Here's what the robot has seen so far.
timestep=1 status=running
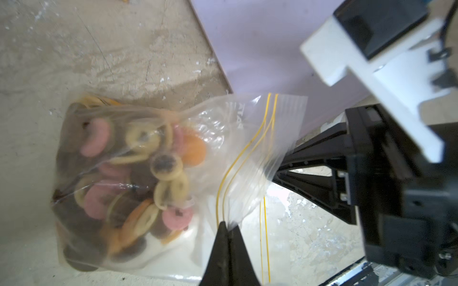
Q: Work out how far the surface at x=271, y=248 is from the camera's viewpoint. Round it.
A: 8 inches
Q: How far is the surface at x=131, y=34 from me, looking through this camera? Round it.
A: 7 inches
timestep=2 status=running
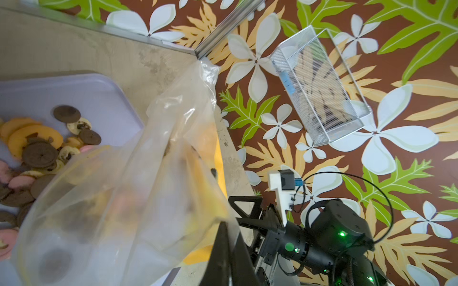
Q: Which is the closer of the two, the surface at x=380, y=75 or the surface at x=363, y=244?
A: the surface at x=363, y=244
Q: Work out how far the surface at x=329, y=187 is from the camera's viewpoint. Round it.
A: 22 inches
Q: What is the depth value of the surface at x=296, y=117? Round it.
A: 22 inches
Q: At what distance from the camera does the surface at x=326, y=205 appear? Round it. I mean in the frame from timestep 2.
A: 11 inches
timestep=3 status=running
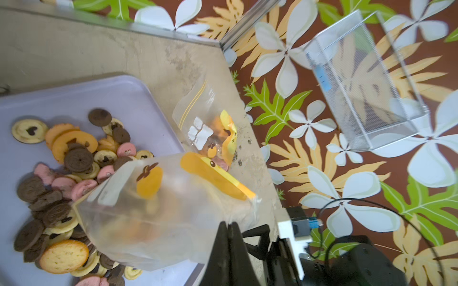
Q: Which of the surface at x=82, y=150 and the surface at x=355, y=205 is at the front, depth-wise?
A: the surface at x=82, y=150
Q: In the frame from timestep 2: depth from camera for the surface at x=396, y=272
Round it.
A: 20 inches
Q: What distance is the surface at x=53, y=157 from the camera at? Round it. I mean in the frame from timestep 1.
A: 6 inches
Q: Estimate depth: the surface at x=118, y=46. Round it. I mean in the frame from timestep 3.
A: 13 inches
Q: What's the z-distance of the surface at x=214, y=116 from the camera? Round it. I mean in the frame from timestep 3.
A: 16 inches
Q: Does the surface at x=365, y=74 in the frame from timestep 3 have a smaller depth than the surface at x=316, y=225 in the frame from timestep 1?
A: no
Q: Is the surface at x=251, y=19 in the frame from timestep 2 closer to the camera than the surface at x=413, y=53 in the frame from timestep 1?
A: no
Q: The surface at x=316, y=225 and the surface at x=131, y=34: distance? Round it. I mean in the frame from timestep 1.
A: 13 inches
